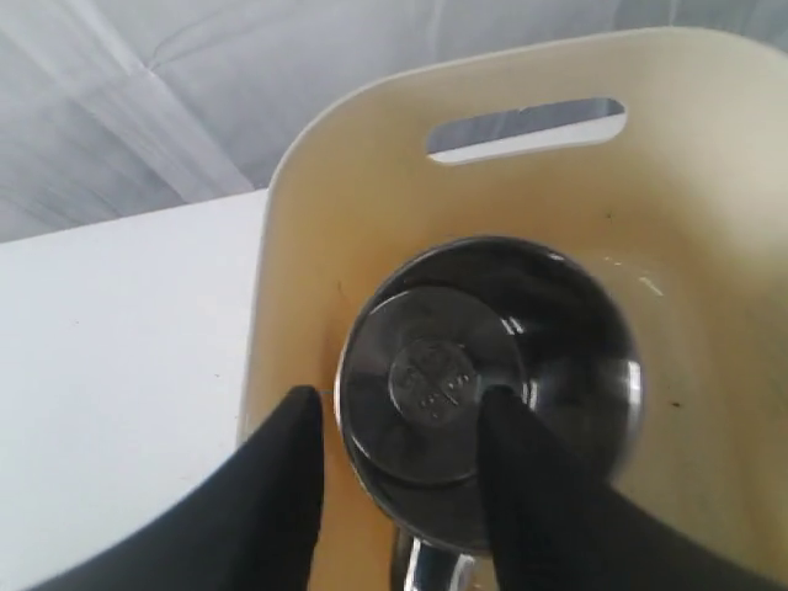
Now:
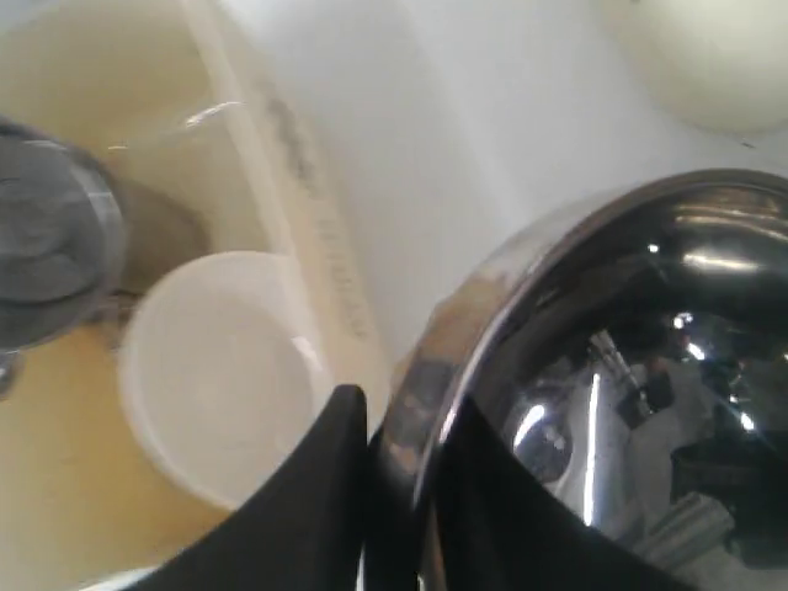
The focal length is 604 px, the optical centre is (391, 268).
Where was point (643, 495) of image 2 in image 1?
out of view
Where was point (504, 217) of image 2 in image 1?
out of view
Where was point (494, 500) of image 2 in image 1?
on the gripper
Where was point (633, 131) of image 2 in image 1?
out of view
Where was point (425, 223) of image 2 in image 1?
out of view
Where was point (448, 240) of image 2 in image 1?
out of view
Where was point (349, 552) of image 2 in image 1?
on the gripper
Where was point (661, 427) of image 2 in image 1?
out of view
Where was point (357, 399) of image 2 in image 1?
on the gripper
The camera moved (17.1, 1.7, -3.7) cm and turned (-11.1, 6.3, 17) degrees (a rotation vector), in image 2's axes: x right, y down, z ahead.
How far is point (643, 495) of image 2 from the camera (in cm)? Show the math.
Same point in image 1: out of view, so can't triangulate
Estimated depth ≈ 12.3 cm
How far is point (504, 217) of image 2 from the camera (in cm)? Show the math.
Same point in image 1: out of view, so can't triangulate
Estimated depth ≈ 30.7 cm
